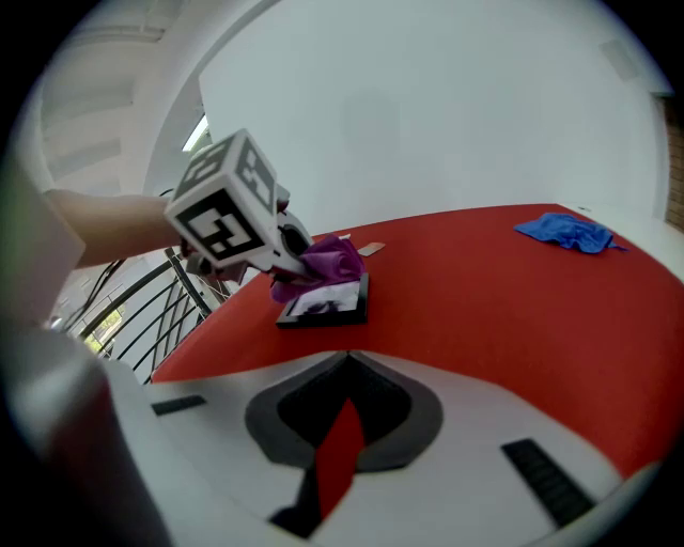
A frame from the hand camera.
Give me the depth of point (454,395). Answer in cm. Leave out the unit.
4.8

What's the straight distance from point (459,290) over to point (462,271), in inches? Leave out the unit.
2.0

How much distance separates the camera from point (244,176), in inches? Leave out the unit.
3.3

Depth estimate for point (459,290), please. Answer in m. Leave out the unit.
0.210

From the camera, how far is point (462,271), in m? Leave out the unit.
0.241

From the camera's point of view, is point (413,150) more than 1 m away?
no

